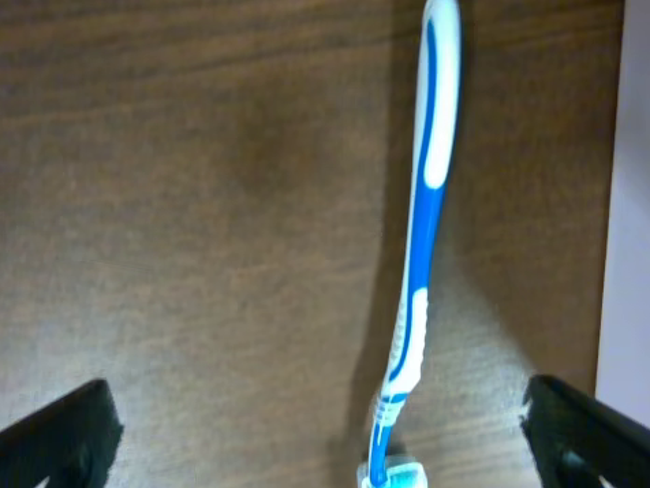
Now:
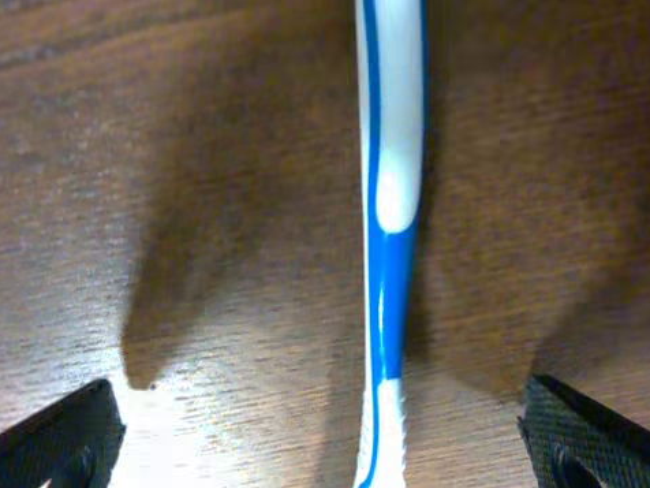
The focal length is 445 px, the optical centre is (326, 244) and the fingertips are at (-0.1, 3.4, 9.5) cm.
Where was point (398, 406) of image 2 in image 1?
[424, 310]
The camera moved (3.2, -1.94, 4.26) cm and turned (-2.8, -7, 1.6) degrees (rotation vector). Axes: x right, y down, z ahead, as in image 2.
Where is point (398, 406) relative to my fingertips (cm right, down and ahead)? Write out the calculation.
Match in image 1: (424, 310)
Lens distortion: small
With the camera's turn undone = (424, 310) rotated by (2.8, 7, -1.6) degrees = (484, 286)
Parallax in y = 286 − 406 = -120 px
Pixels from centre = 286 − 244 = 42 px
Depth = (focal length × move down − pixels from centre × move ahead) ÷ parallax = (445 × (-1.94) − 42 × 4.26) ÷ (-120) = (-863.3 − 178.92) ÷ (-120) = -1042.22 ÷ (-120) = 8.7 cm
Right of the camera = (x − centre x) × depth ÷ focal length = (398 − 326) × 8.7 ÷ 445 = 1.4 cm
Down from the camera = (y − centre y) × depth ÷ focal length = (406 − 244) × 8.7 ÷ 445 = 3.2 cm
From the fingertips = (right, down, depth) − fingertips = (1.4, 3.2, 8.7) − (-0.1, 3.4, 9.5) = (1.5, -0.2, -0.8) cm
Between the fingers? yes
